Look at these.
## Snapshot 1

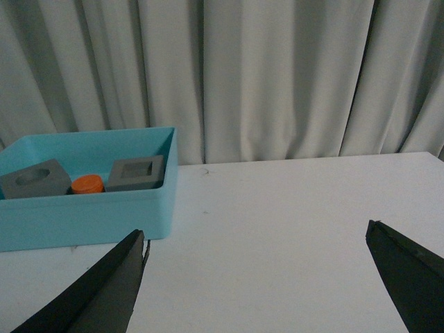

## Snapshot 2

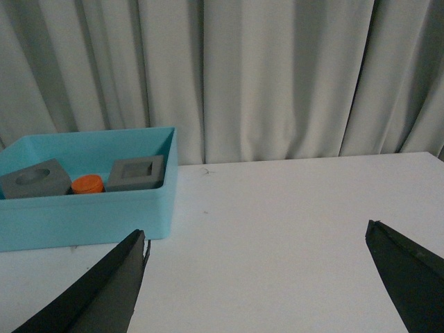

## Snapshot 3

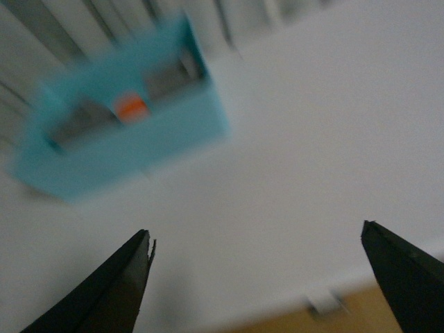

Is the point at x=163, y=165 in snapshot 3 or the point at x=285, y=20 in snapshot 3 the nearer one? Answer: The point at x=163, y=165 in snapshot 3.
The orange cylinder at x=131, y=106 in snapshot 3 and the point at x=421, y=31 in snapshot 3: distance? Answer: 44.6 cm.
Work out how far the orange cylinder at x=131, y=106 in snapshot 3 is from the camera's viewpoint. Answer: 40.7 cm.
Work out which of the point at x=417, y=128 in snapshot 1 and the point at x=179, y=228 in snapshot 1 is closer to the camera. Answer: The point at x=179, y=228 in snapshot 1.
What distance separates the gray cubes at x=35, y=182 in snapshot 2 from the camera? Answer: 44.2 cm.
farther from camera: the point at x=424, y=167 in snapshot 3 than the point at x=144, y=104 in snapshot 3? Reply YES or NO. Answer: NO.
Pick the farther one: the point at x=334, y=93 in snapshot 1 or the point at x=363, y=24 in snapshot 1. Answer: The point at x=334, y=93 in snapshot 1.
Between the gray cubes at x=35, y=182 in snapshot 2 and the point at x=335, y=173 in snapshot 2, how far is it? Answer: 56.8 cm.
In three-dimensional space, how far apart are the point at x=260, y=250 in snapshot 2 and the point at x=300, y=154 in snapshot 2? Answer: 30.5 cm.
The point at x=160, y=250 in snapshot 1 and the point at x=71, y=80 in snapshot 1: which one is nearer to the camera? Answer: The point at x=160, y=250 in snapshot 1.
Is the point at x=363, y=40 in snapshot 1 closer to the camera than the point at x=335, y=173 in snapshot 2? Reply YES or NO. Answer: YES.
